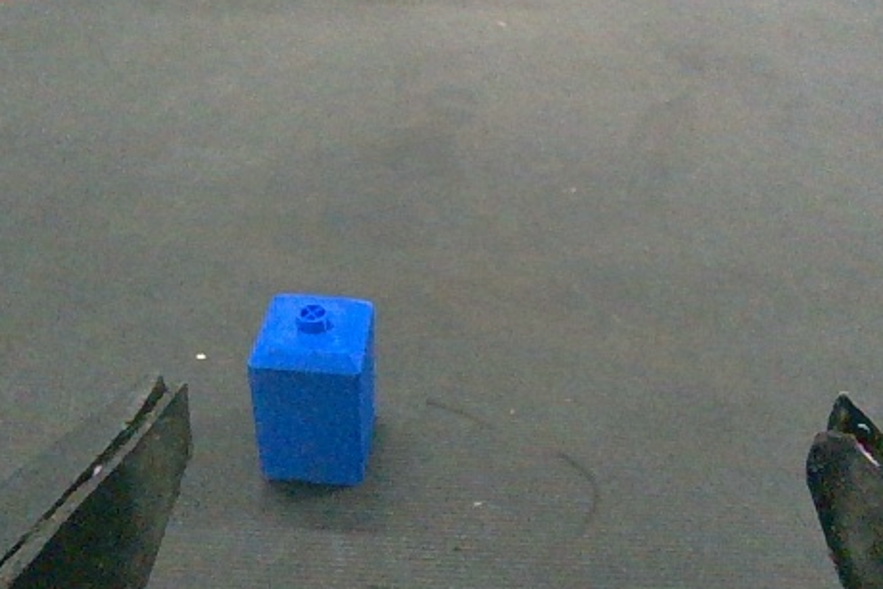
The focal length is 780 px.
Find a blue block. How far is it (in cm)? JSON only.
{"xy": [313, 388], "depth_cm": 31.2}
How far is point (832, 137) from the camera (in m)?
0.70
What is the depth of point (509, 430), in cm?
37.4
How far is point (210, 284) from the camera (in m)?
0.47
